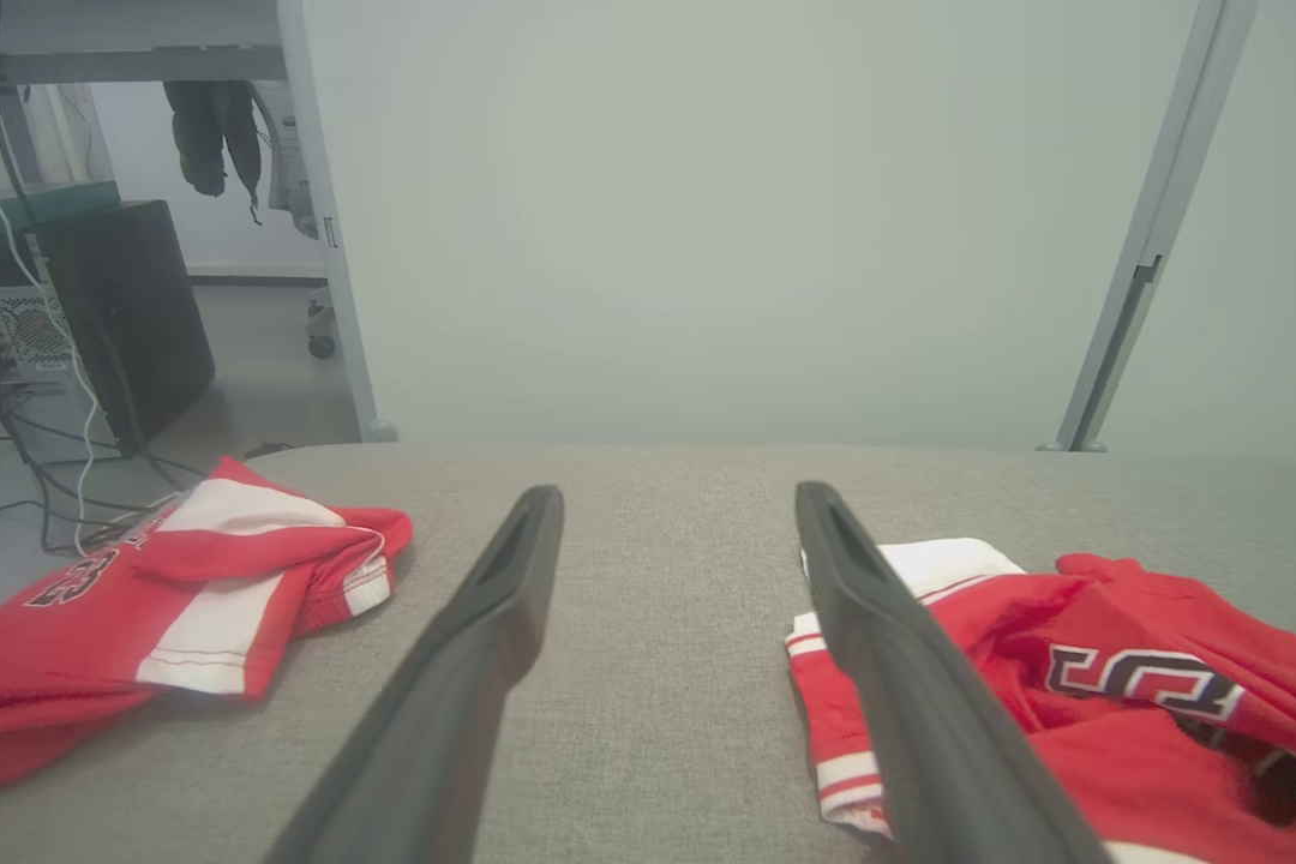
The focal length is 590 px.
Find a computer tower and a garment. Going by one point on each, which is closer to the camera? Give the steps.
Computer tower: pixel (105, 253), depth ≈ 114.4 cm
Garment: pixel (253, 565), depth ≈ 26.9 cm
Compare the depths: 26.9 < 114.4
Closer: garment
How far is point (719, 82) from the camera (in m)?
0.64
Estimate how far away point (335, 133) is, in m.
0.65
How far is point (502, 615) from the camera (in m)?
0.08
